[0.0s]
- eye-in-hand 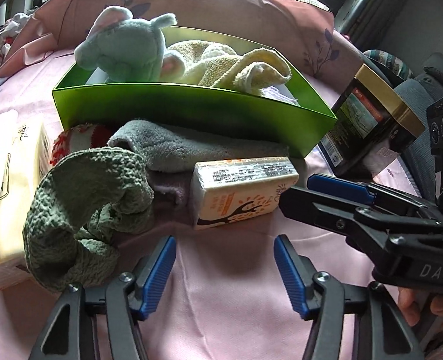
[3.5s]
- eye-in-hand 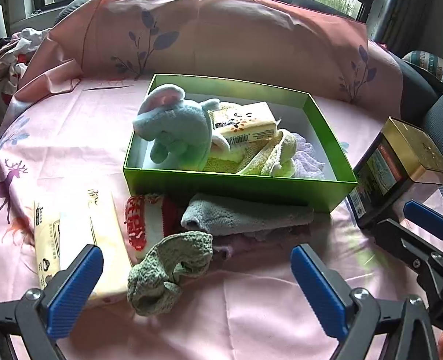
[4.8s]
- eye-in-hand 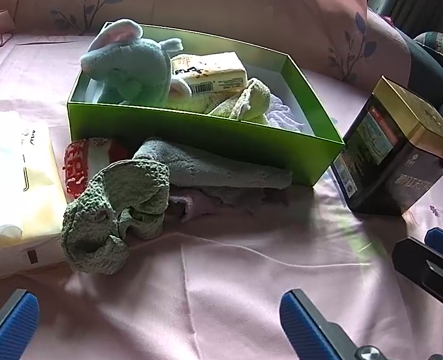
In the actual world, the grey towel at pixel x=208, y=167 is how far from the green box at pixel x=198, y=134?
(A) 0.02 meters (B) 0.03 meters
B
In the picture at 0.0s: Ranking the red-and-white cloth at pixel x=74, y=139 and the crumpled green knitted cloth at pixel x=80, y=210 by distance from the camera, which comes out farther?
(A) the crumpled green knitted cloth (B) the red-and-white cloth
B
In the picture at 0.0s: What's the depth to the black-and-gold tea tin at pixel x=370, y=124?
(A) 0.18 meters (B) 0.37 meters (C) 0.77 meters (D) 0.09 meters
A
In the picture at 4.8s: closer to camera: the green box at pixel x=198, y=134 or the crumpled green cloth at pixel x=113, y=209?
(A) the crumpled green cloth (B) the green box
A
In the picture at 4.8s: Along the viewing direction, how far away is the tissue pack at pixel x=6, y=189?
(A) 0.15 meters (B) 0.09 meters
A
